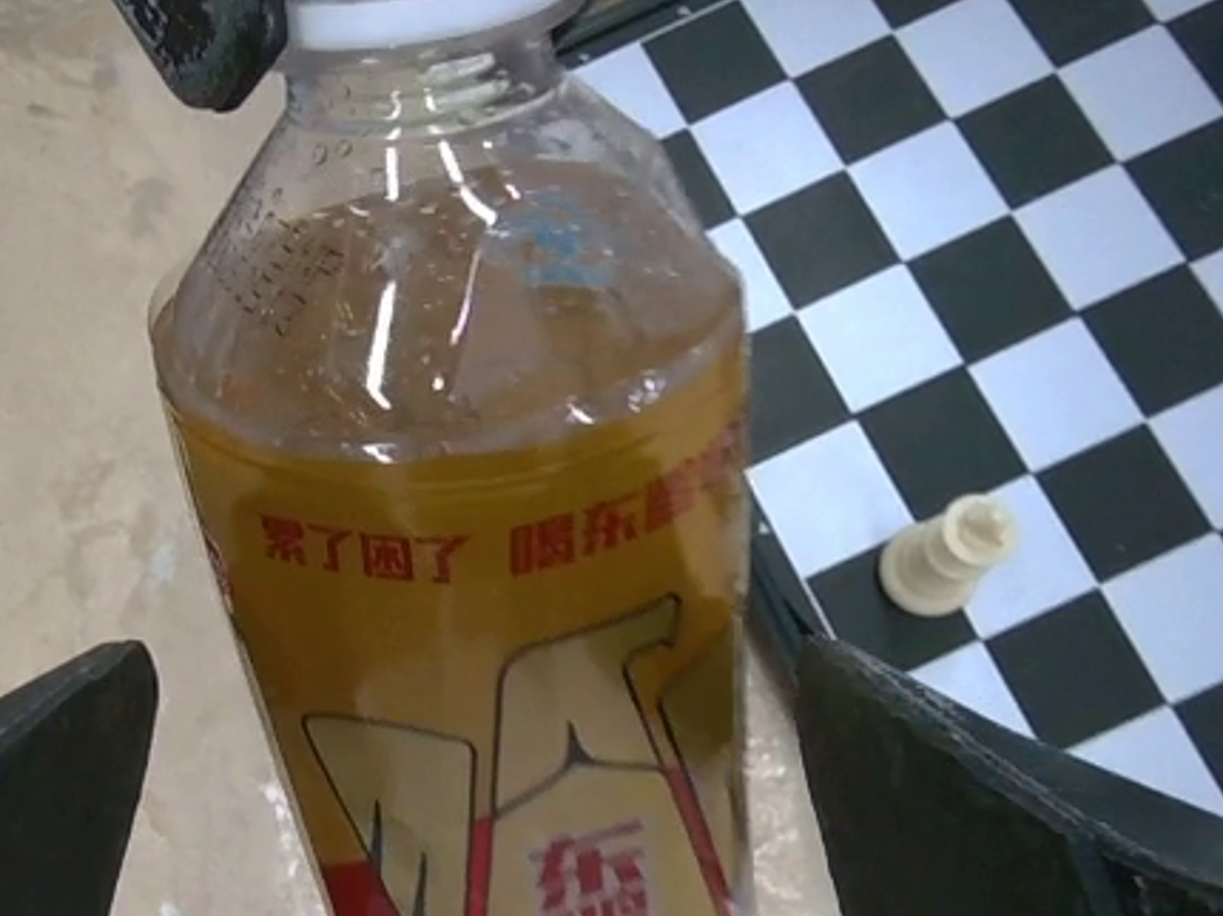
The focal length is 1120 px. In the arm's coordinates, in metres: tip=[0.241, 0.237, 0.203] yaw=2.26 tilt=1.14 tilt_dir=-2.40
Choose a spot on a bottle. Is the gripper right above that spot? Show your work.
Bottle: pixel (453, 345)
Spot straight below the gripper: (469, 666)
Gap right in the picture ≈ 0.006 m
Gap up in the picture ≈ 0.020 m
Picture right, in the arm's axes = (cos(yaw), sin(yaw)) = (cos(2.26), sin(2.26)) = (-0.636, 0.772)
Picture up, in the arm's axes = (-sin(yaw), cos(yaw)) = (-0.772, -0.636)
Move = gap right * picture right + gap up * picture up = 0.006 * (-0.636, 0.772) + 0.020 * (-0.772, -0.636) = (-0.019, -0.008) m
Target = tip + move = (0.241, 0.237) + (-0.019, -0.008) = (0.222, 0.229) m
Length of the move = sqrt((-0.019)^2 + (-0.008)^2) = 0.021 m
Lined up (within 0.02 m)? 0.021 >= 0.02, so no
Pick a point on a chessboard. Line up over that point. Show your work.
Chessboard: pixel (1042, 231)
Spot straight below the gripper: (469, 666)
Gap right in the picture ≈ 0.151 m
Gap up in the picture ≈ 0.148 m
Picture right, in the arm's axes = (cos(yaw), sin(yaw)) = (cos(2.26), sin(2.26)) = (-0.636, 0.772)
Picture up, in the arm's axes = (-sin(yaw), cos(yaw)) = (-0.772, -0.636)
Move = gap right * picture right + gap up * picture up = 0.151 * (-0.636, 0.772) + 0.148 * (-0.772, -0.636) = (-0.210, 0.022) m
Target = tip + move = (0.241, 0.237) + (-0.210, 0.022) = (0.031, 0.259) m
Length of the move = sqrt((-0.210)^2 + 0.022^2) = 0.211 m
Lined up before the move (within 0.02 m)? 0.211 >= 0.02, so no
